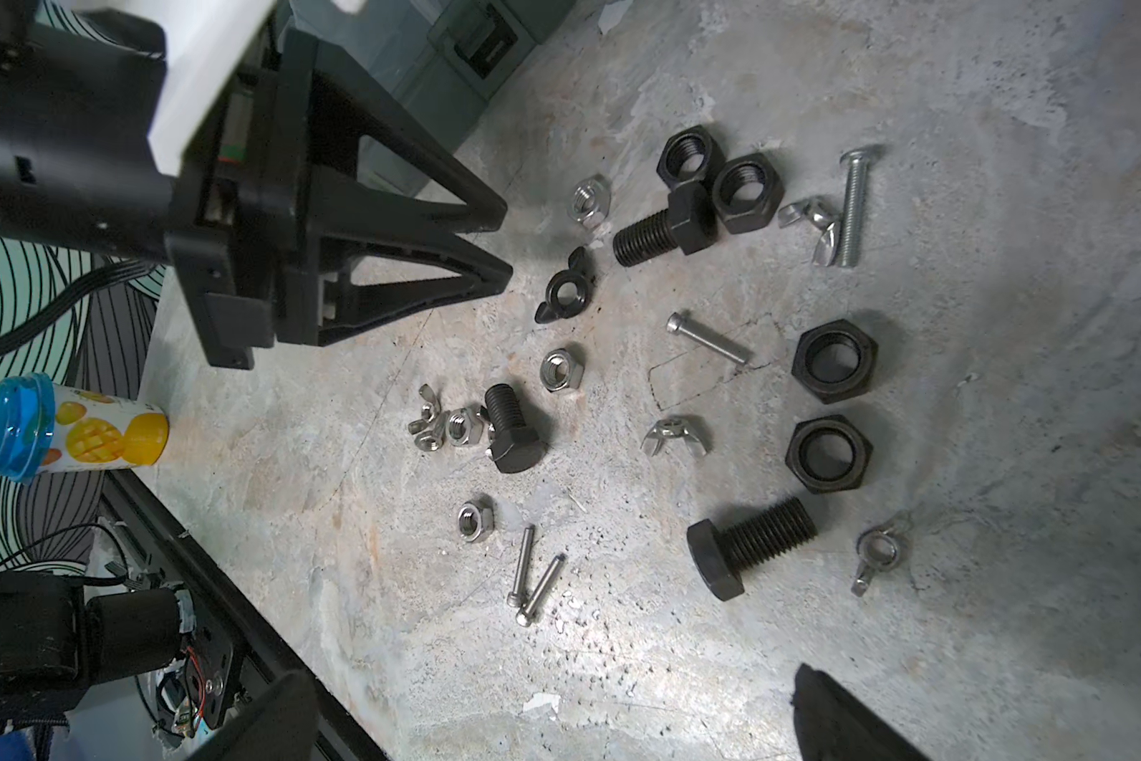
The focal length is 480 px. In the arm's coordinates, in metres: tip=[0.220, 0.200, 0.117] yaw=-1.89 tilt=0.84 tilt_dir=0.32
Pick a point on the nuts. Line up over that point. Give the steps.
Nuts: at (559, 367)
Spot straight below the gripper: (703, 611)
Gap right in the image ≈ -0.063 m
Gap up in the image ≈ 0.101 m
Image right, in the arm's axes = (cos(yaw), sin(yaw)) = (cos(-1.89), sin(-1.89)) = (-0.314, -0.949)
Image up, in the arm's axes = (-sin(yaw), cos(yaw)) = (0.949, -0.314)
Move = gap right * image right + gap up * image up = -0.063 * (-0.314, -0.949) + 0.101 * (0.949, -0.314) = (0.116, 0.028) m
Target = tip + move = (0.220, 0.200) + (0.116, 0.028) = (0.336, 0.228) m
Length of the move = sqrt(0.116^2 + 0.028^2) = 0.119 m
Lined up before moving (within 0.02 m)? 0.119 >= 0.02, so no
